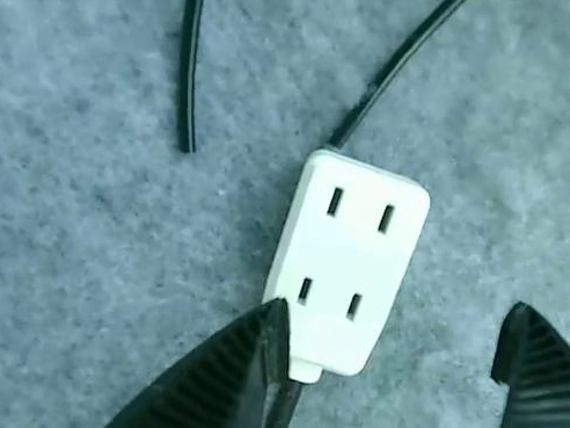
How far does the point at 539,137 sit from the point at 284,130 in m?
0.07

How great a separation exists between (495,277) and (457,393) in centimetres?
3.4

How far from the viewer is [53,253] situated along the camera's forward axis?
0.13 metres

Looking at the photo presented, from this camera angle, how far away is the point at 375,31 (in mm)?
128

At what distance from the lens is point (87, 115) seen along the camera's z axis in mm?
128

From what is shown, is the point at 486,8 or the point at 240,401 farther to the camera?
the point at 486,8

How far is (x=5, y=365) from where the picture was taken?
5.35 inches

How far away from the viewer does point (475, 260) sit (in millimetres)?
137

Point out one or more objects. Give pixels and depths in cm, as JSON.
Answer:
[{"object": "white outlet socket block", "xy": [346, 254], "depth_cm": 12.0}]

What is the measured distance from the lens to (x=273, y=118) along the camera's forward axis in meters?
0.13

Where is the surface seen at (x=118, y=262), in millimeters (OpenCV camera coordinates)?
(-41, 12, 134)

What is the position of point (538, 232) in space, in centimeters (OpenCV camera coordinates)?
(6.9, 0.5, 13.7)

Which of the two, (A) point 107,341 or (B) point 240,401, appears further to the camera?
(A) point 107,341

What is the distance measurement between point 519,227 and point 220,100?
0.09m

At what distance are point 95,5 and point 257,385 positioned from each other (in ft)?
0.30

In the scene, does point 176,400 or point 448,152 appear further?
point 448,152

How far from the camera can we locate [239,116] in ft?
0.43

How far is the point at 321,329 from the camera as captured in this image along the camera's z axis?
123 millimetres
